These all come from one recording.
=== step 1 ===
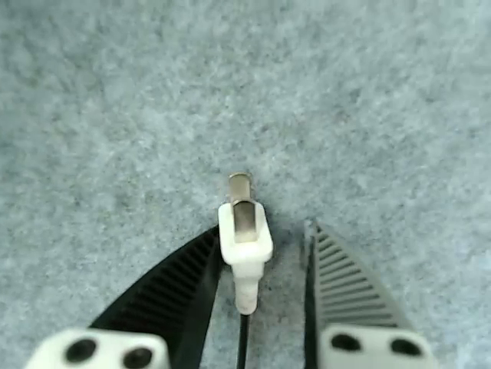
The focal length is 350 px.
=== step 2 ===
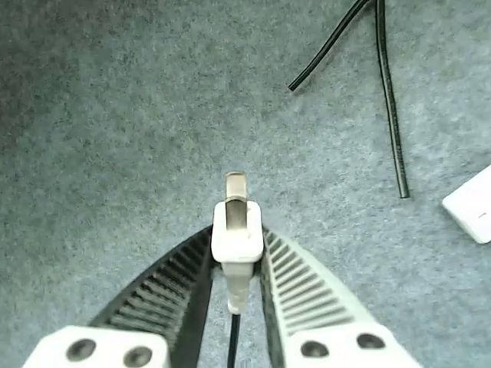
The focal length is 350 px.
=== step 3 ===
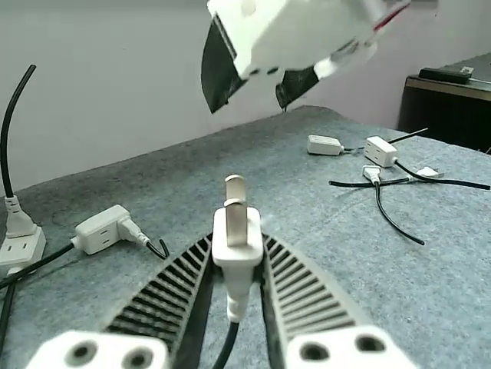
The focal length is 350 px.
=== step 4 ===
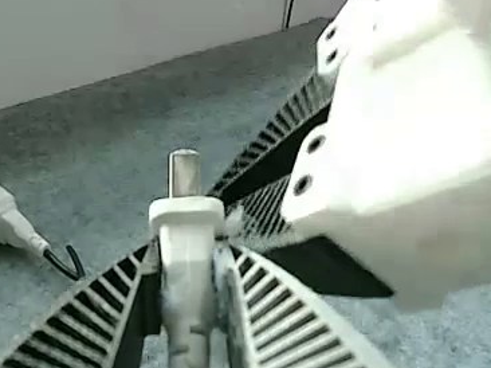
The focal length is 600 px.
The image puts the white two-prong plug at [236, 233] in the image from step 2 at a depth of 11.5 centimeters.
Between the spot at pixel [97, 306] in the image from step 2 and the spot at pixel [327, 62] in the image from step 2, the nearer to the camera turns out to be the spot at pixel [327, 62] in the image from step 2.
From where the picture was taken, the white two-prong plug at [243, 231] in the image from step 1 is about 10.5 centimeters away.
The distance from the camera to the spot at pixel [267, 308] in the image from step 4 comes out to 10.7 centimeters.
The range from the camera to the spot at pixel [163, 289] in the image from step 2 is 9.5 centimeters.
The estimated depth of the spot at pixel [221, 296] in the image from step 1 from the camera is 13.5 centimeters.
